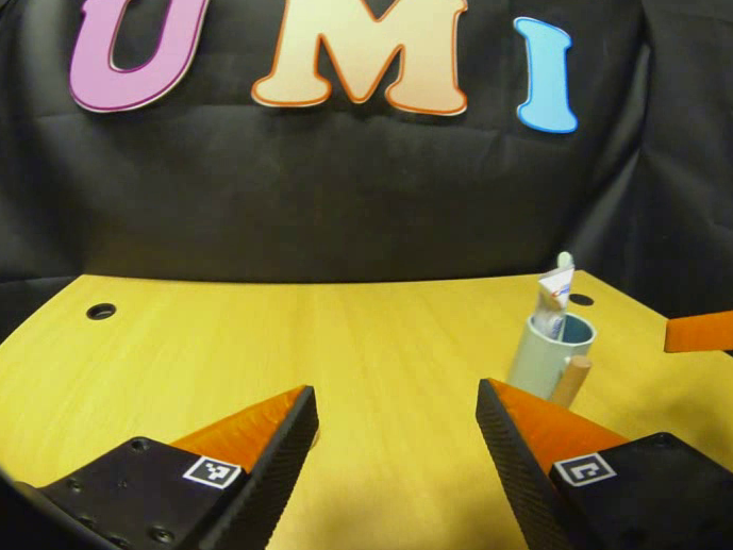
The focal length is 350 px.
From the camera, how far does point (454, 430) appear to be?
28.8cm

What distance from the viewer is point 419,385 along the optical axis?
35.3 centimetres

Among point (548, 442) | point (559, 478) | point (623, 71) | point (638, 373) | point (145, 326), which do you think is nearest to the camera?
point (559, 478)

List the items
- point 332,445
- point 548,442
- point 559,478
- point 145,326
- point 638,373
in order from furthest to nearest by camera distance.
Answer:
point 145,326 → point 638,373 → point 332,445 → point 548,442 → point 559,478

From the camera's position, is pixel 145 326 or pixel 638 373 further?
pixel 145 326

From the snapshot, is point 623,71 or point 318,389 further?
point 623,71

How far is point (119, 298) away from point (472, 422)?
541 millimetres

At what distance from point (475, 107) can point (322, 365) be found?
0.52 meters

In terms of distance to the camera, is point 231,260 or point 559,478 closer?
point 559,478

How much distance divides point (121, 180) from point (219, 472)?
0.56 metres

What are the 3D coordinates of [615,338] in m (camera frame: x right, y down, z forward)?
(0.367, 0.121, 0.403)

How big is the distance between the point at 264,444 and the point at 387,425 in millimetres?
224

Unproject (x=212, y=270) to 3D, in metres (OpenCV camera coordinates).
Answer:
(-0.263, -0.003, 0.537)

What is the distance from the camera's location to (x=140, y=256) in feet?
1.64

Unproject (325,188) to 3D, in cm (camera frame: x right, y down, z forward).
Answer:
(-6.6, -15.1, 51.1)

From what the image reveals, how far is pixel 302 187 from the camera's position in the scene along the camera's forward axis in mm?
503

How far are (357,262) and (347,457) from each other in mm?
386

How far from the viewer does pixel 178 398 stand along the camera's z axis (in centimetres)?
30.0

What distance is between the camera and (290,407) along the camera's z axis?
0.13m

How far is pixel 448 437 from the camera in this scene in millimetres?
279

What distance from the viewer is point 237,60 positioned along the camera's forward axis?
0.39 meters

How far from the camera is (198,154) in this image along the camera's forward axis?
17.46 inches

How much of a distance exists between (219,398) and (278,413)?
24.1 centimetres
